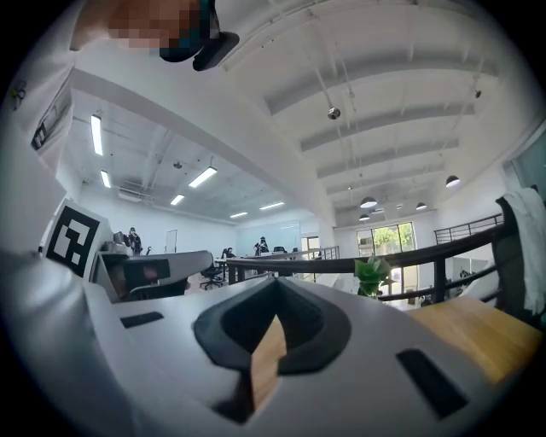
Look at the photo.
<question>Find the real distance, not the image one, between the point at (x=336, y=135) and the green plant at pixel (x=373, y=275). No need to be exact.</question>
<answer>3.5 m.</answer>
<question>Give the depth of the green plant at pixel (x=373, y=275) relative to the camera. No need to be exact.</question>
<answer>0.3 m.</answer>
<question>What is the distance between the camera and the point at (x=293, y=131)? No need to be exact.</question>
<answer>2.7 m.</answer>
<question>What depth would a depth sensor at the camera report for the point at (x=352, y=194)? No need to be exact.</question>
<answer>5.2 m.</answer>
